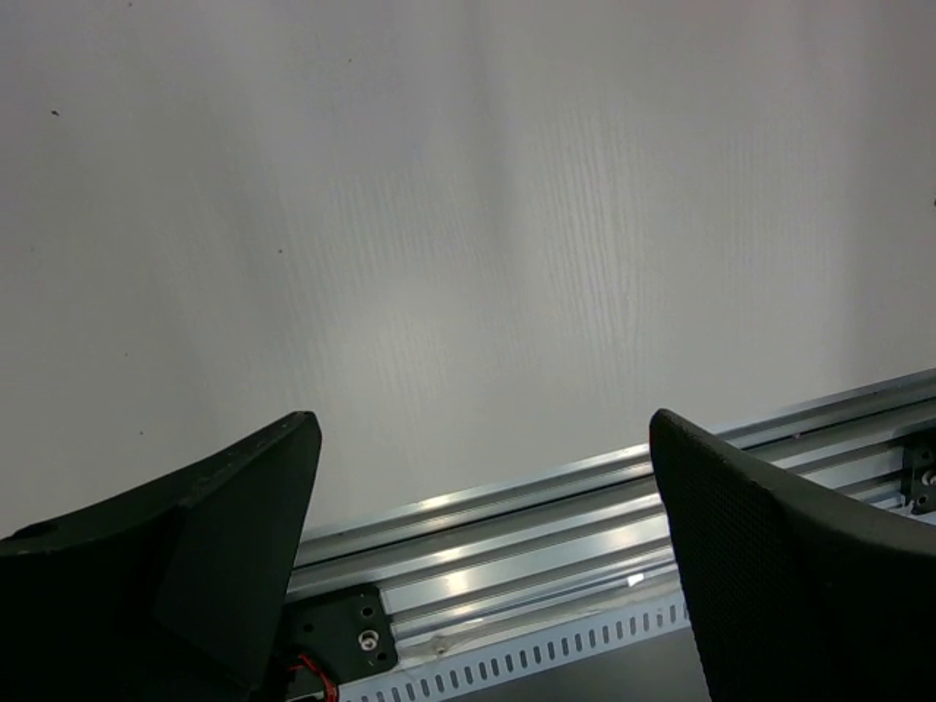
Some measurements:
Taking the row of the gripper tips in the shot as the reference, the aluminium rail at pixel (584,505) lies below it.
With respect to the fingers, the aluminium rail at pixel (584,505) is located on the right.
